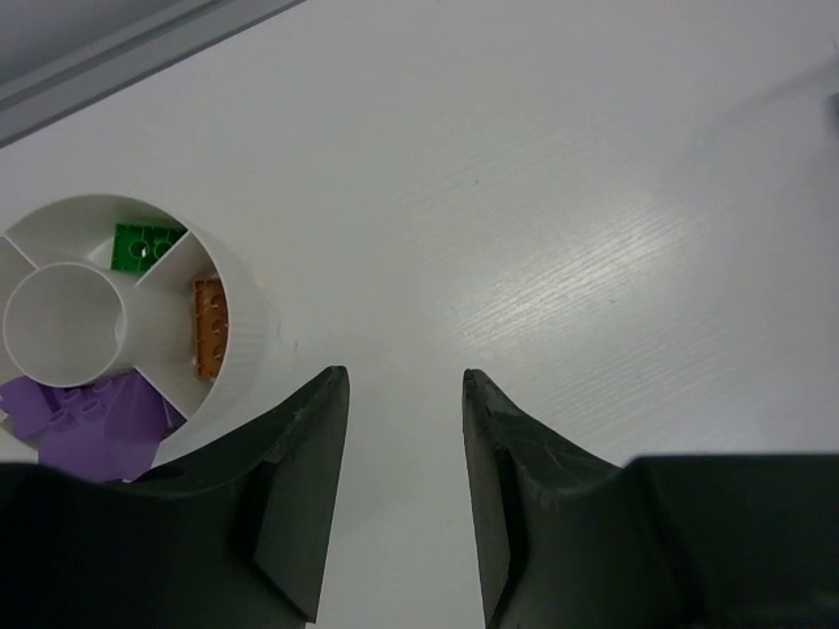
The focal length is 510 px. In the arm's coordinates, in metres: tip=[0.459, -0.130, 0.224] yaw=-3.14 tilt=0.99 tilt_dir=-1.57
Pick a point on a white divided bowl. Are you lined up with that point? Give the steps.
White divided bowl: pixel (126, 321)
Where the gripper would land if lowered straight down: (413, 376)
Offset right in the image ≈ -0.140 m
Offset up in the image ≈ 0.027 m
Image right, in the arm's axes = (cos(yaw), sin(yaw)) = (cos(-3.14), sin(-3.14)) = (-1.000, -0.002)
Image up, in the arm's axes = (-sin(yaw), cos(yaw)) = (0.002, -1.000)
Move = offset right · image right + offset up · image up = -0.140 · (-1.000, -0.002) + 0.027 · (0.002, -1.000) = (0.140, -0.027) m
New position = tip + move = (0.459, -0.130) + (0.140, -0.027) = (0.599, -0.157) m
Length of the move = √(0.140² + (-0.027)²) = 0.143 m
Lined up (within 0.02 m)? 0.143 ≥ 0.02, so no
